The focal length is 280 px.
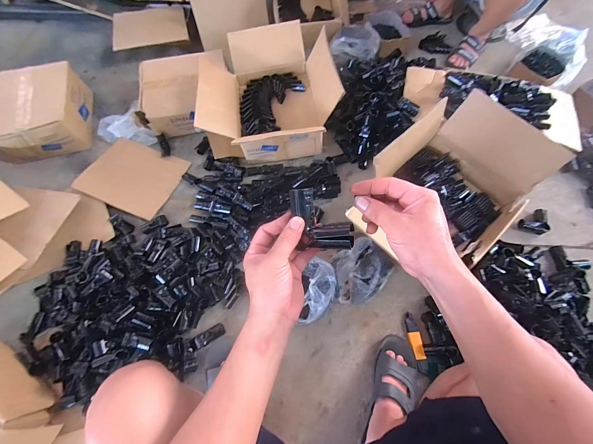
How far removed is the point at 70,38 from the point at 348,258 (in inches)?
66.46

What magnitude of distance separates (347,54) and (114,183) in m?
1.055

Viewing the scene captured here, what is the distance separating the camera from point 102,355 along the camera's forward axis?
2.244 feet

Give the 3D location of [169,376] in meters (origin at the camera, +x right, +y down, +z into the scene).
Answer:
(-0.161, 0.196, 0.352)

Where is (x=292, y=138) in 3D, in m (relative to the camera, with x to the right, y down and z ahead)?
(-0.012, -0.278, 0.920)

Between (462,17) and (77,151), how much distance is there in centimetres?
190.0

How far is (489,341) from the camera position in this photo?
0.948 feet

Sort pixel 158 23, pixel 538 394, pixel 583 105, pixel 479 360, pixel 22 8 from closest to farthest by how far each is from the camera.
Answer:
1. pixel 538 394
2. pixel 479 360
3. pixel 583 105
4. pixel 158 23
5. pixel 22 8

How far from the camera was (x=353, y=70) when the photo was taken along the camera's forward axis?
108.9cm

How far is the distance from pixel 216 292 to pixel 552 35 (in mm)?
1843

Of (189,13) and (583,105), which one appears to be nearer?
(583,105)

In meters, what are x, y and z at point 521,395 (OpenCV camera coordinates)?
(0.219, 0.169, 0.271)

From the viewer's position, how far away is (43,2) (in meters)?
1.389

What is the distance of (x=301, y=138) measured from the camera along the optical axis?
3.036ft

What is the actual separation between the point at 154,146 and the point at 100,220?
345mm

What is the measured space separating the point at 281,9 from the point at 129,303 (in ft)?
4.711

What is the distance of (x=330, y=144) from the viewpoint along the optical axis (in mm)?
1051

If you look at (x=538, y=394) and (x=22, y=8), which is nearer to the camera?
(x=538, y=394)

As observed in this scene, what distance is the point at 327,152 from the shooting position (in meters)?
1.053

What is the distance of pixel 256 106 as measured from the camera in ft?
3.265

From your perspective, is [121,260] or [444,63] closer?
[121,260]

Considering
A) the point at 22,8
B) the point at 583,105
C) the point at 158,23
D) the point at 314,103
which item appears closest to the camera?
the point at 314,103

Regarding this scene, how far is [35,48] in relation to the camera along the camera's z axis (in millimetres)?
1391
